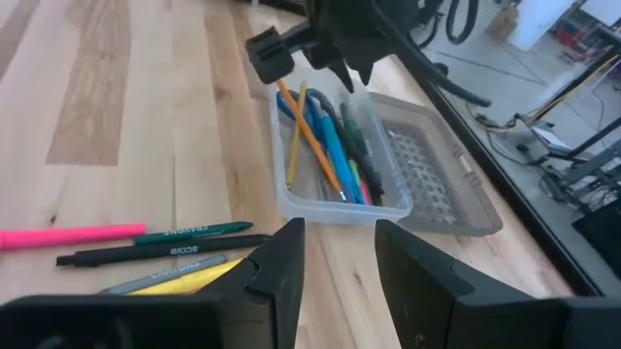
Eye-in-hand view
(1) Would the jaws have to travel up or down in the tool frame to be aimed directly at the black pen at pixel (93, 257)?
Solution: In the gripper's frame, pointing straight at the black pen at pixel (93, 257) requires the gripper to move down.
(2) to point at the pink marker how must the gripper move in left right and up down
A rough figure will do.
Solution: 19 cm left and 5 cm down should do it.
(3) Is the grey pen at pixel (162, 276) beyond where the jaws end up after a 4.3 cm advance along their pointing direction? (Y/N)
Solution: Y
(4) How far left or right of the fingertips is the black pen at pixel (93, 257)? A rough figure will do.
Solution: 15 cm left to line up with the black pen at pixel (93, 257).
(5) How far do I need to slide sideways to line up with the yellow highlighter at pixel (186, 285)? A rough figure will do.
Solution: 10 cm left.
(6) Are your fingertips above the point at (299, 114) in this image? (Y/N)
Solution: N.
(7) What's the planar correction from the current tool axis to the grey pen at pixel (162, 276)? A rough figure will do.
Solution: The sideways and vertical offset from the gripper's axis to the grey pen at pixel (162, 276) is 11 cm left and 8 cm down.
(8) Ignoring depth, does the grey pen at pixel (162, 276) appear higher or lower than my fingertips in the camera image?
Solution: The grey pen at pixel (162, 276) is lower in the camera image.
